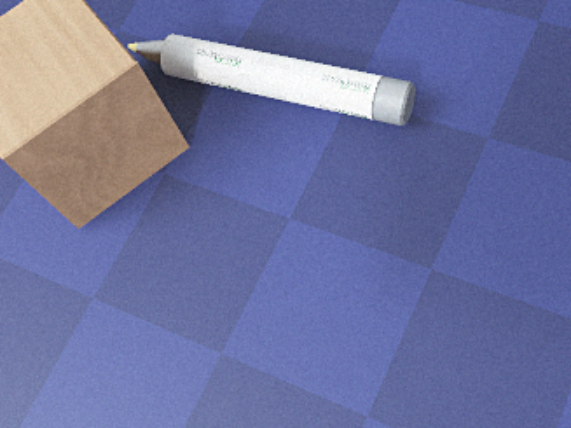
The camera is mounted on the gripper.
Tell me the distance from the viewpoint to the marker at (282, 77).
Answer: 27.0 centimeters
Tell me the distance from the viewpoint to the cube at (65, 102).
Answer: 23.5 centimeters
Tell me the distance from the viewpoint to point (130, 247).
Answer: 26.8 centimeters
